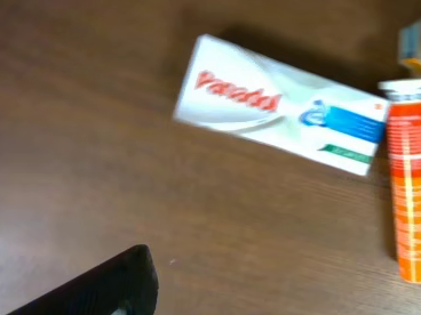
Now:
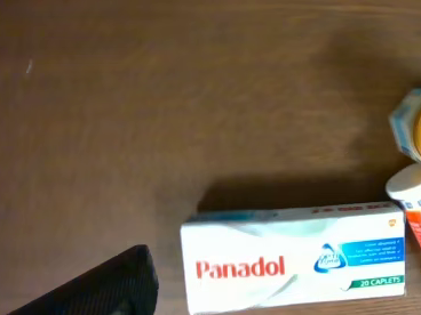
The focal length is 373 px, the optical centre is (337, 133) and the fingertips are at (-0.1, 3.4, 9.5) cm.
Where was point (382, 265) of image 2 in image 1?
[357, 140]
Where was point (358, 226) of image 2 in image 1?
[350, 97]
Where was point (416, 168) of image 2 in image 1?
[410, 78]
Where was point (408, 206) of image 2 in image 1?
[395, 98]
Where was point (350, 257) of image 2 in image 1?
[334, 121]
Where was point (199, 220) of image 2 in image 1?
[219, 39]
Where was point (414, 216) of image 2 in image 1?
[396, 109]
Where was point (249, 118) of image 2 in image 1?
out of view
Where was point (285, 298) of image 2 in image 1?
[264, 136]
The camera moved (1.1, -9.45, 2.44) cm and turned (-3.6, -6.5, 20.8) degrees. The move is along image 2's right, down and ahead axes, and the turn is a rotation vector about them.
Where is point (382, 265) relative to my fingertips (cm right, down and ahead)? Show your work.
In image 1: (357, 140)
Lens distortion: small
Without the rotation = (357, 140) rotated by (3.6, 6.5, -20.8) degrees = (396, 102)
Disparity in y = 102 - 265 = -163 px
Pixels from centre = 102 - 133 = -31 px
Depth = (focal length * move down - pixels from centre * move ahead) / disparity = (373 * (-9.45) - (-31) * 2.44) / (-163) = (-3524.85 - (-75.64)) / (-163) = -3449.21 / (-163) = 21.2 cm
Right of the camera = (x - centre x) * depth / focal length = (382 - 337) * 21.2 / 373 = 2.6 cm
Down from the camera = (y - centre y) * depth / focal length = (265 - 133) * 21.2 / 373 = 7.5 cm
Offset = (right, down, depth) - fingertips = (2.6, 7.5, 21.2) - (-0.1, 3.4, 9.5) = (2.7, 4.1, 11.7) cm
Between the fingers? no
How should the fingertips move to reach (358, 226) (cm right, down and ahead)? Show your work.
In image 1: (350, 97)
Lens distortion: small
Without the rotation = (350, 97) rotated by (3.6, 6.5, -20.8) degrees = (374, 63)
Disparity in y = 63 - 226 = -163 px
Pixels from centre = 63 - 133 = -70 px
Depth = (focal length * move down - pixels from centre * move ahead) / disparity = (373 * (-9.45) - (-70) * 2.44) / (-163) = (-3524.85 - (-170.8)) / (-163) = -3354.05 / (-163) = 20.6 cm
Right of the camera = (x - centre x) * depth / focal length = (358 - 337) * 20.6 / 373 = 1.2 cm
Down from the camera = (y - centre y) * depth / focal length = (226 - 133) * 20.6 / 373 = 5.1 cm
Offset = (right, down, depth) - fingertips = (1.2, 5.1, 20.6) - (-0.1, 3.4, 9.5) = (1.3, 1.7, 11.1) cm
Between the fingers? no
